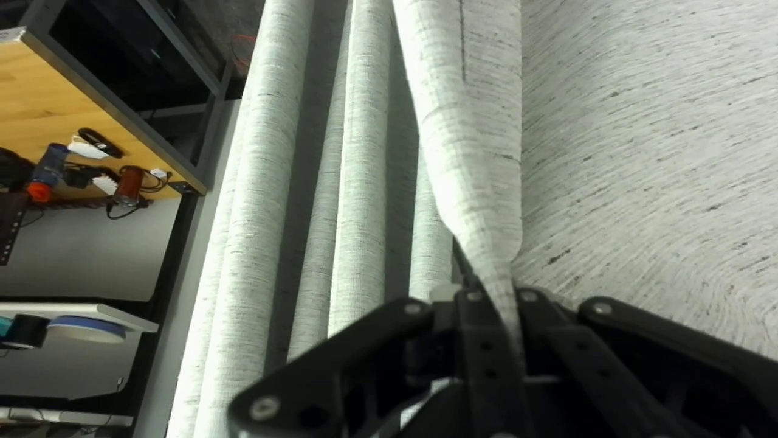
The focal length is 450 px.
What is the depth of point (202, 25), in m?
1.743
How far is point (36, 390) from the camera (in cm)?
141.0
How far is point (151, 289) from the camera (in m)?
1.548
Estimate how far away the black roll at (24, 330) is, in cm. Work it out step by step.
Real span ≈ 10.8 cm
Edge pixels: (23, 349), (26, 314)
Span in the image = √((26 - 23)² + (349 - 314)²) = 35 px
Distance = focal length · real span / span in the image = 450 · 10.8 / 35 = 138.9 cm
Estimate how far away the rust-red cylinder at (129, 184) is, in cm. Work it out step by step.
Real span ≈ 14.7 cm
Edge pixels: (125, 204), (133, 166)
Span in the image = √((133 - 125)² + (204 - 166)²) = 39 px
Distance = focal length · real span / span in the image = 450 · 14.7 / 39 = 169.6 cm
